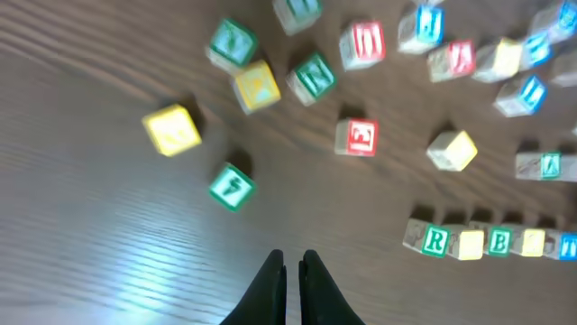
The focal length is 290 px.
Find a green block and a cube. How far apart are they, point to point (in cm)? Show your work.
Green block: at (233, 188), depth: about 24.0 cm
Cube: at (169, 125), depth: about 22.5 cm
Offset across the image: about 6.8 cm
Depth offset = 24.0 - 22.5 = 1.5 cm
Straight-line distance = sqrt(offset across the image^2 + depth offset^2) = sqrt(6.8^2 + 1.5^2) = 7.0 cm
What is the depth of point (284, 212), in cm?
28.3
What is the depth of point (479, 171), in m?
0.342
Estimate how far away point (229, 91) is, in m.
0.265
